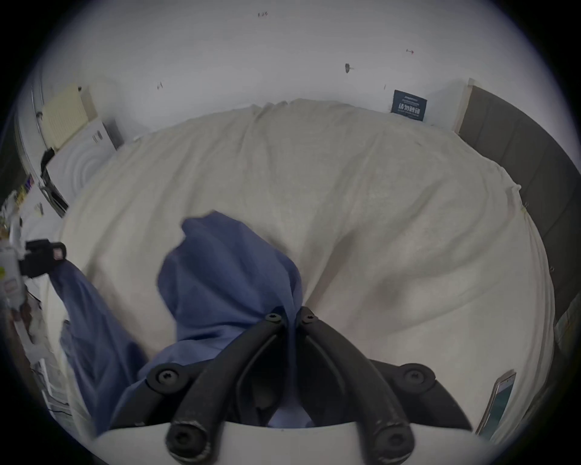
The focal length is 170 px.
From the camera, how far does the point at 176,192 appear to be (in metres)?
0.263

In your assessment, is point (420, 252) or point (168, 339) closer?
point (168, 339)

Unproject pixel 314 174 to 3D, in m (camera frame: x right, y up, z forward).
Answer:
(0.036, 0.089, 0.254)

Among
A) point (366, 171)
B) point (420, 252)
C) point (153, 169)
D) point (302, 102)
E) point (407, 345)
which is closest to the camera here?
point (407, 345)

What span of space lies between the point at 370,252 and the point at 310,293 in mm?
77

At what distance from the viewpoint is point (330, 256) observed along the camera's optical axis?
0.172 metres

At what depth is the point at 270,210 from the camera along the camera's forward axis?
0.714 ft

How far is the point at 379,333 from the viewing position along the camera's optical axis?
0.127 metres

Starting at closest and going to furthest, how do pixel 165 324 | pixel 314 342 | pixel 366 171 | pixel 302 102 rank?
pixel 314 342, pixel 165 324, pixel 366 171, pixel 302 102

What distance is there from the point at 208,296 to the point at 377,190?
0.250 meters

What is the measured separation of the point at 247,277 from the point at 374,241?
140mm

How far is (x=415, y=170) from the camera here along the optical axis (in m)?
0.255

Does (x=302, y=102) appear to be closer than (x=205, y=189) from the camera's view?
No

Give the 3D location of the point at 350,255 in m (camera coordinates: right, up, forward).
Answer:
(0.062, -0.024, 0.171)

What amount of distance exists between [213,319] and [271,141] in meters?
0.337

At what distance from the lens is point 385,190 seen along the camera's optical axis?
224 mm

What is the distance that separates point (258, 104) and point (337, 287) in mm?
841

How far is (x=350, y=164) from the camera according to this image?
0.266 m

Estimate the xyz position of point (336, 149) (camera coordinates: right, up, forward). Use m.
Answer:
(0.088, 0.161, 0.300)

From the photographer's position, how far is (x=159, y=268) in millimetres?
180

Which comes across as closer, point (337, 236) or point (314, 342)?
point (314, 342)

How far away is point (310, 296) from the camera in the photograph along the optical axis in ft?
0.494

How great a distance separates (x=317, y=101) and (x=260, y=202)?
58.5 cm
